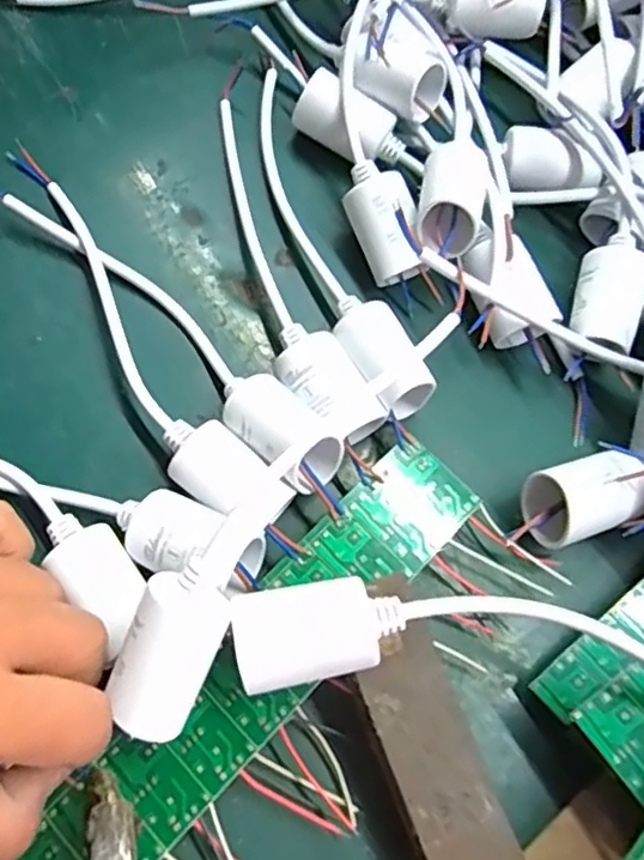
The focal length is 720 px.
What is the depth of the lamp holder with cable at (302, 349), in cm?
31.3
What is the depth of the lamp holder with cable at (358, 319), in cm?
31.8
